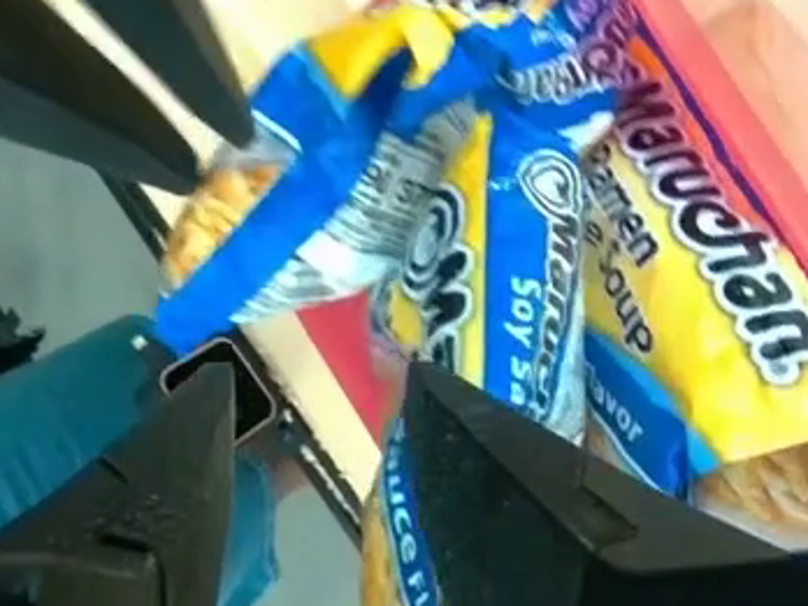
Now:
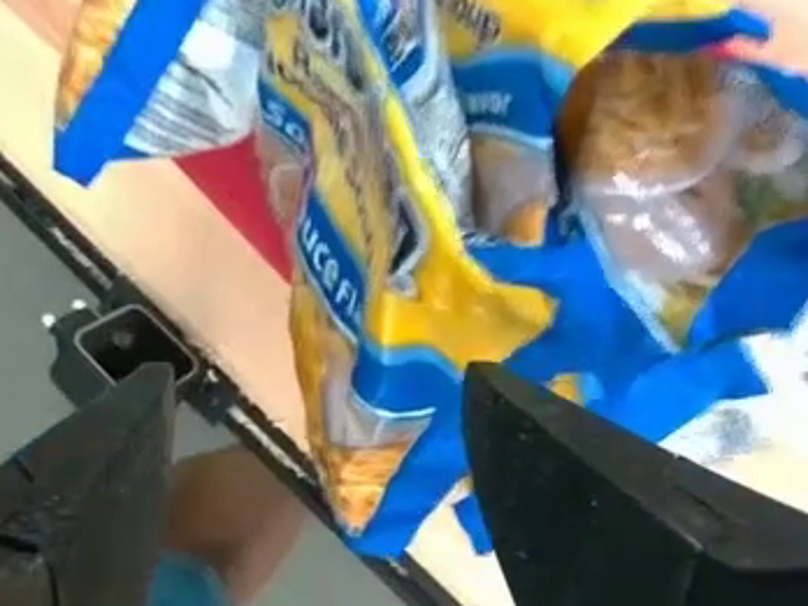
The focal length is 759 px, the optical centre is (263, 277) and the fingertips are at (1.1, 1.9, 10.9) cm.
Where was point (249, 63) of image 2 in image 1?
[372, 264]
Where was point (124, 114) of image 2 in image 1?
[231, 299]
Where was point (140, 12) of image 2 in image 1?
[261, 212]
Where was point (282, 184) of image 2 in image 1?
[381, 365]
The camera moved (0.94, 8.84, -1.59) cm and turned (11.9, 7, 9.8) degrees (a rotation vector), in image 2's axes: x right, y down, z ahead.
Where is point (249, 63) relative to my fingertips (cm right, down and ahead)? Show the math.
Match in image 1: (372, 264)
Lens distortion: small
Without the rotation = (372, 264) rotated by (-11.9, -7, -9.8) degrees = (289, 411)
Shift in y = 411 - 63 = 348 px
Pixels from centre = 411 - 277 = 134 px
Depth = (focal length * move down - pixels from centre * move ahead) / shift = (759 * 8.84 - 134 * (-1.59)) / 348 = (6709.56 - (-213.06)) / 348 = 6922.62 / 348 = 19.9 cm
Right of the camera = (x - centre x) * depth / focal length = (249 - 263) * 19.9 / 759 = -0.4 cm
Down from the camera = (y - centre y) * depth / focal length = (63 - 277) * 19.9 / 759 = -5.6 cm
Offset = (right, down, depth) - fingertips = (-0.4, -5.6, 19.9) - (1.1, 1.9, 10.9) = (-1.5, -7.5, 9.0) cm
Between the fingers? no
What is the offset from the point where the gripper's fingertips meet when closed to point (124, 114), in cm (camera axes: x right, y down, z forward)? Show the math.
Match in image 1: (231, 299)
Lens distortion: small
Without the rotation = (231, 299) rotated by (-11.9, -7, -9.8) degrees = (153, 474)
Shift in y = 474 - 114 = 360 px
Pixels from centre = 474 - 277 = 197 px
Depth = (focal length * move down - pixels from centre * move ahead) / shift = (759 * 8.84 - 197 * (-1.59)) / 360 = (6709.56 - (-313.23)) / 360 = 7022.79 / 360 = 19.5 cm
Right of the camera = (x - centre x) * depth / focal length = (124 - 263) * 19.5 / 759 = -3.6 cm
Down from the camera = (y - centre y) * depth / focal length = (114 - 277) * 19.5 / 759 = -4.2 cm
Offset = (right, down, depth) - fingertips = (-3.6, -4.2, 19.5) - (1.1, 1.9, 10.9) = (-4.7, -6.1, 8.6) cm
Between the fingers? no
